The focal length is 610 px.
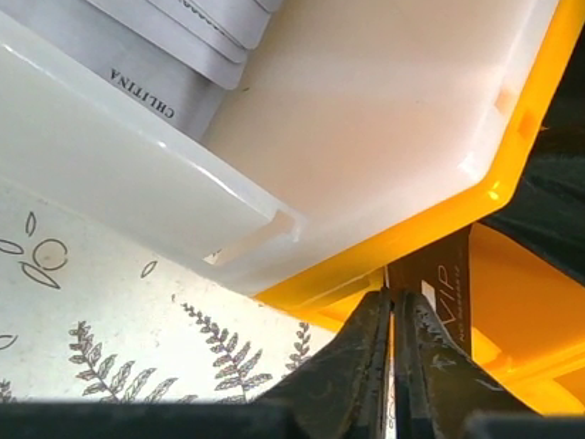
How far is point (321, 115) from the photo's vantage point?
0.472ft

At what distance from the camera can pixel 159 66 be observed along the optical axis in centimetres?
15.7

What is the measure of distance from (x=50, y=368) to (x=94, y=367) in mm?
11

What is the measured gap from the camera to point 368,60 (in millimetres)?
142

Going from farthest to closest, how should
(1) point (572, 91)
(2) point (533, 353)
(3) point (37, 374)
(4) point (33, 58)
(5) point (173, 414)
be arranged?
(2) point (533, 353) > (1) point (572, 91) > (3) point (37, 374) > (4) point (33, 58) > (5) point (173, 414)

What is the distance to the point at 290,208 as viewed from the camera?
135 mm

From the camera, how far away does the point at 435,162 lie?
0.120m

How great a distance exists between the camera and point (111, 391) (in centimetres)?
16.6

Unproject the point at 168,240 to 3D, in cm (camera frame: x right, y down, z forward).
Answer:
(-2.6, 0.5, 13.7)

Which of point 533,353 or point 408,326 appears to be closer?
point 408,326

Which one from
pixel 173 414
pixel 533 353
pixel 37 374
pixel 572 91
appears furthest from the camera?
pixel 533 353

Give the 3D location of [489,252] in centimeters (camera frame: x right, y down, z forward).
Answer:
(8.1, 1.3, 24.1)

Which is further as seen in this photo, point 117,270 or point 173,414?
point 117,270

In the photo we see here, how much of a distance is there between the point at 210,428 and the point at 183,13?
0.141 m

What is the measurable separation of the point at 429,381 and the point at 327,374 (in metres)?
0.015

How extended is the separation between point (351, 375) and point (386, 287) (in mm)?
61

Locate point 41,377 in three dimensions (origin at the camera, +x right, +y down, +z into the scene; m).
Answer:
(-0.057, 0.037, 0.153)

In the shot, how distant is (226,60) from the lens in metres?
0.169

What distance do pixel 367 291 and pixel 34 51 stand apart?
0.260 feet

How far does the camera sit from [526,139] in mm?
127

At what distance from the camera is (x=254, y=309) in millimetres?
192

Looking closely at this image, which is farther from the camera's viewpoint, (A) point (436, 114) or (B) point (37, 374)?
(B) point (37, 374)

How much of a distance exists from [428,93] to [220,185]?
1.85 inches
